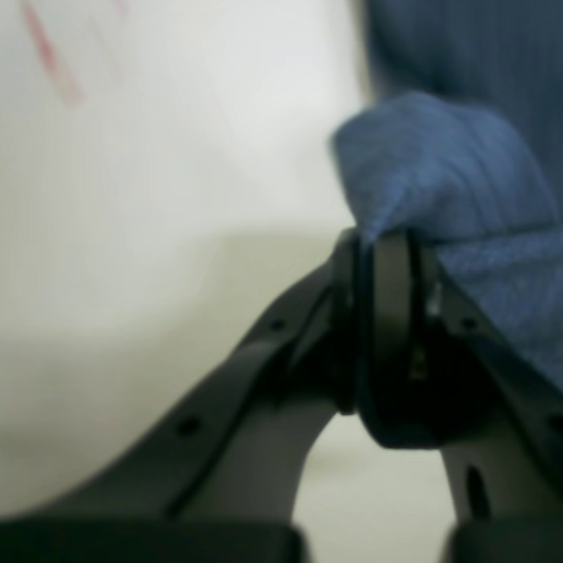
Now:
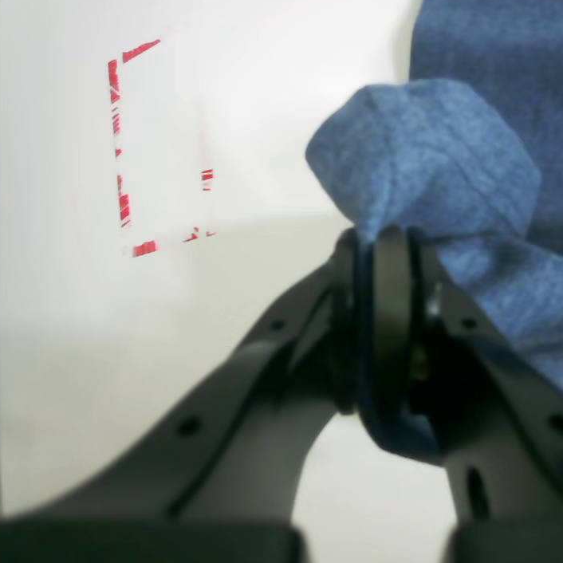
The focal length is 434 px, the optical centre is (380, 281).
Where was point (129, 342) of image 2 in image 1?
[73, 187]
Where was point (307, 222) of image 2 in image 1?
[234, 41]
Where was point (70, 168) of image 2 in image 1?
[13, 26]
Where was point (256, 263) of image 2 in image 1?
[187, 89]
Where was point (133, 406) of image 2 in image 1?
[79, 246]
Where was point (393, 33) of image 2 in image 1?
out of view
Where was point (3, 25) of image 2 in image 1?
out of view
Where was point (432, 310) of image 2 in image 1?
on the gripper
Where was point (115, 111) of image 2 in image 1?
out of view
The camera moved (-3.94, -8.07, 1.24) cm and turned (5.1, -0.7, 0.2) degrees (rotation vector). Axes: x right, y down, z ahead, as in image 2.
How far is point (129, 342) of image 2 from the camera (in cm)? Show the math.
In image 1: (73, 187)
Lens distortion: small
With the camera's turn undone = (73, 187) rotated by (-5.1, 0.7, -0.2) degrees = (85, 228)
Parallax in y = 228 - 342 = -114 px
Pixels from centre = 228 - 281 = -53 px
Depth = (focal length * move down - pixels from centre * move ahead) / parallax = (434 * (-8.07) - (-53) * 1.24) / (-114) = (-3502.38 - (-65.72)) / (-114) = -3436.66 / (-114) = 30.1 cm
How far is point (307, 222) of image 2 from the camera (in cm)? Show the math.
In image 1: (234, 41)
Lens distortion: small
With the camera's turn undone = (234, 41) rotated by (-5.1, 0.7, -0.2) degrees = (245, 90)
Parallax in y = 90 - 222 = -132 px
Pixels from centre = 90 - 281 = -191 px
Depth = (focal length * move down - pixels from centre * move ahead) / parallax = (434 * (-8.07) - (-191) * 1.24) / (-132) = (-3502.38 - (-236.84)) / (-132) = -3265.54 / (-132) = 24.7 cm
